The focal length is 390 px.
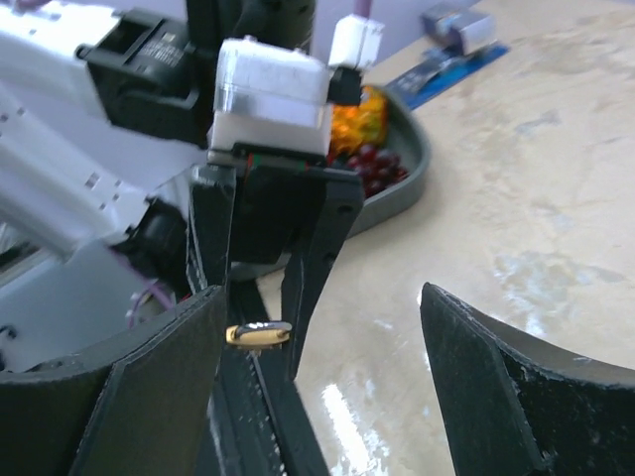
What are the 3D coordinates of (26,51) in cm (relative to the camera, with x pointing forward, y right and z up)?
(25.2, -19.5, 12.6)

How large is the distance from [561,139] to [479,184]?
0.387 ft

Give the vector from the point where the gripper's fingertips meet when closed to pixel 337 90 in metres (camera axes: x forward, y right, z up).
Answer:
(0.002, 0.006, 0.077)

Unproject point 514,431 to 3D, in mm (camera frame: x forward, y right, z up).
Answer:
(72, 35, -35)

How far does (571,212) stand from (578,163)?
7.6cm

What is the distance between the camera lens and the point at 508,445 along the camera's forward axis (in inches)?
2.94

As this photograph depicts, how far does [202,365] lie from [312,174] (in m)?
0.11

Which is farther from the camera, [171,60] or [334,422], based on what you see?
[334,422]

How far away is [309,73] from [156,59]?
0.16 meters

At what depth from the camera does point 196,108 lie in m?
0.25

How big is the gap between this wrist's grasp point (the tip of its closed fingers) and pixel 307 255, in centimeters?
7.0

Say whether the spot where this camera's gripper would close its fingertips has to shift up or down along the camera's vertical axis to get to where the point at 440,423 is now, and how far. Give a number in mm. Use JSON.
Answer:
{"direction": "down", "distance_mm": 148}

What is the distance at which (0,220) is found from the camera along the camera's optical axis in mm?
662

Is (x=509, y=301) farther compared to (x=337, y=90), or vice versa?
(x=509, y=301)

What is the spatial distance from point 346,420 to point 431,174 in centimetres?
33.7

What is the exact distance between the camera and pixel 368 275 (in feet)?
1.58

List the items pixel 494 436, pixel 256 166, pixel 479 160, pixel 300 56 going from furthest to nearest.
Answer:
pixel 479 160 → pixel 256 166 → pixel 300 56 → pixel 494 436

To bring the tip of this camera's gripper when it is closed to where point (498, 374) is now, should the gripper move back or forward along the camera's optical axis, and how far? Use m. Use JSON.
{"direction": "back", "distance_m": 0.071}

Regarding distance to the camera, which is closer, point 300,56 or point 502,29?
point 300,56

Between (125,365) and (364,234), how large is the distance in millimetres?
459

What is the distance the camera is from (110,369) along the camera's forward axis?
0.07 meters

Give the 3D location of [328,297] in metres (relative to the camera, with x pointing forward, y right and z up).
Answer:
(0.487, 0.004, -0.066)

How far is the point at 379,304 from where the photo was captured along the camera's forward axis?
0.45m

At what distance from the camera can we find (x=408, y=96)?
65.5 cm

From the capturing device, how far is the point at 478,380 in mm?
89

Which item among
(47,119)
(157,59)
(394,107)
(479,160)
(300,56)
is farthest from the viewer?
(47,119)

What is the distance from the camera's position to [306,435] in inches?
15.65
